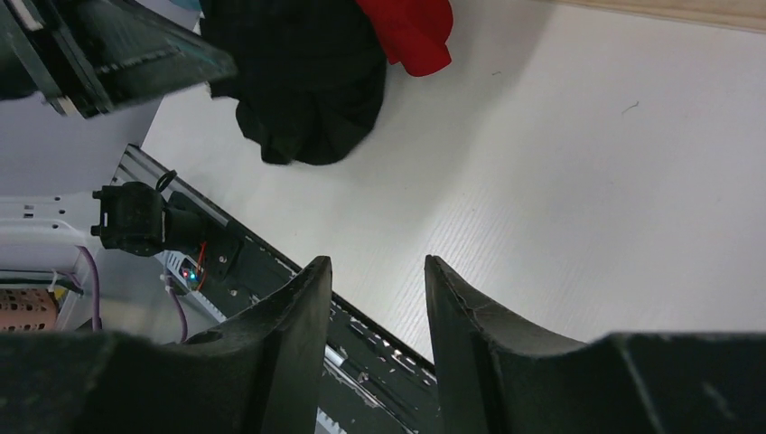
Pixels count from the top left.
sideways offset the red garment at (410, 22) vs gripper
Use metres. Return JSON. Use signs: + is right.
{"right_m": 0.026}
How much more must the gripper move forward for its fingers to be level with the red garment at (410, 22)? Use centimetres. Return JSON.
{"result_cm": 24.4}
